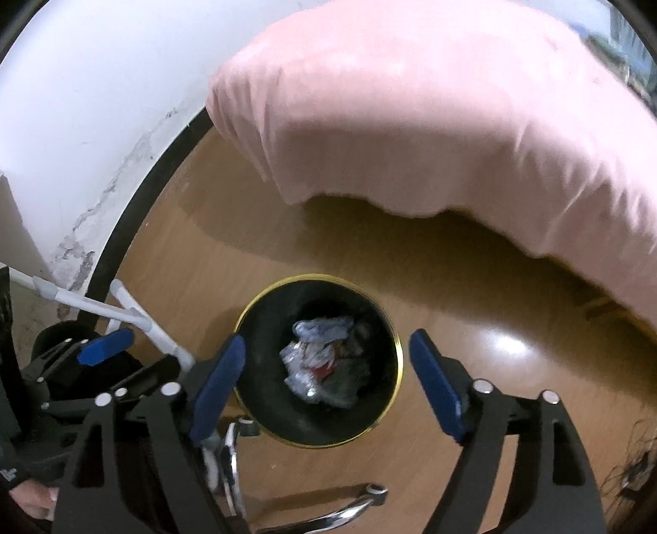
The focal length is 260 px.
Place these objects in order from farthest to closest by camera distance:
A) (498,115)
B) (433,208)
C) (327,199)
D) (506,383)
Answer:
(327,199)
(506,383)
(433,208)
(498,115)

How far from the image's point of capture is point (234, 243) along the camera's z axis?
664mm

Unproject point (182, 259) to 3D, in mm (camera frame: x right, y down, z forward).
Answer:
(-437, -24, 681)

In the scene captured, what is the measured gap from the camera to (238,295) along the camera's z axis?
0.611 metres

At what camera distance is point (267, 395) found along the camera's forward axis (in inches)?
14.81

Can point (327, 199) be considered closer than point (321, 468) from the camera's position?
No

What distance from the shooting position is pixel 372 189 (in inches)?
14.22

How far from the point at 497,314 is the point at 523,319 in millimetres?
78

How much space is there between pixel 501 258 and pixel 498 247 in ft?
0.101

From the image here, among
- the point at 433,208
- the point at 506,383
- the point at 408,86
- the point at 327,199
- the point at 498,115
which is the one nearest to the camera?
the point at 498,115

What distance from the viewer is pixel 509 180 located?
9.44 inches

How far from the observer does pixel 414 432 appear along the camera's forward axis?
1.471 ft

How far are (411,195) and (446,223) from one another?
1.006ft

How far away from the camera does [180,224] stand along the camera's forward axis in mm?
732

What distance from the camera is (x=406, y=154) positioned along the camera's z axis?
0.901 feet

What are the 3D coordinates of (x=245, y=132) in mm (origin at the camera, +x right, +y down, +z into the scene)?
(-141, -230, 383)

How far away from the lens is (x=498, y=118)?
190 millimetres

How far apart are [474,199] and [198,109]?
3.436 ft

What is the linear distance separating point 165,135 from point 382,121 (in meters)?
0.903

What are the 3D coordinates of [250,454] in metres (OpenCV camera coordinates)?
(-0.186, 0.448, 0.473)

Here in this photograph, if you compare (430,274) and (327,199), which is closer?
(430,274)

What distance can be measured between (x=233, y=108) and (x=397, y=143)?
276 mm

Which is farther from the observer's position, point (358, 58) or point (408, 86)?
point (358, 58)
